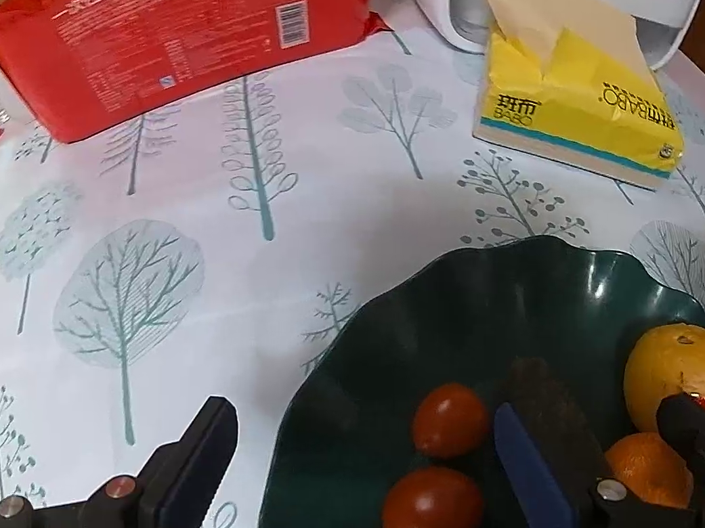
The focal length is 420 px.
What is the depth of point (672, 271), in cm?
19.7
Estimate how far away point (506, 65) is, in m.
0.202
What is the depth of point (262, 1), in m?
0.219
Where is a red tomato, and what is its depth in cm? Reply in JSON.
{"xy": [452, 416], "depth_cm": 14.3}
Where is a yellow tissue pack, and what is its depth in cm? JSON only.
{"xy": [568, 89], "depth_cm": 19.1}
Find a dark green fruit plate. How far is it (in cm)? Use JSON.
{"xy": [553, 300], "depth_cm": 17.5}
